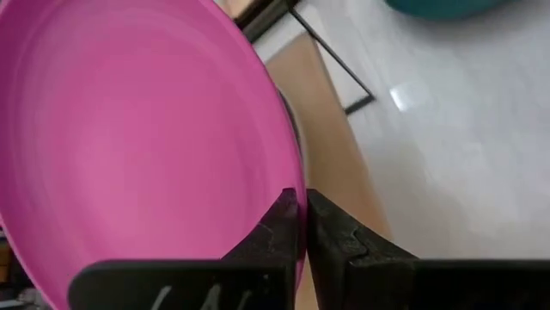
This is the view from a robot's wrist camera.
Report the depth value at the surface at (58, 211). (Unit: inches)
Around 7.0 in.
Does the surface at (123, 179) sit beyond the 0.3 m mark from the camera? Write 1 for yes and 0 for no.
0
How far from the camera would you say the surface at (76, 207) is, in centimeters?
The depth is 17.7 cm.
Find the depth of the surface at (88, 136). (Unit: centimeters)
16.5 cm.
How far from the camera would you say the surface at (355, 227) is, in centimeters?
Maybe 7.2 cm.
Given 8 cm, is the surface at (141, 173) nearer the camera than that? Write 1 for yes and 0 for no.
0
